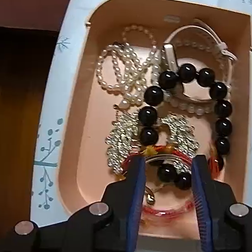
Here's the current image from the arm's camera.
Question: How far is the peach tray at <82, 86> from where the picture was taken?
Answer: 7.4 inches.

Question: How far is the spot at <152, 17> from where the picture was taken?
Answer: 7.8 inches.

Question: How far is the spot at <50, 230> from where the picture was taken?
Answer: 3.1 inches.

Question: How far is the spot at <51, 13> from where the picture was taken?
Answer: 23.4 inches.

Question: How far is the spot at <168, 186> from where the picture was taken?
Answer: 7.7 inches.

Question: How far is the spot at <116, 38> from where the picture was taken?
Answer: 8.5 inches.

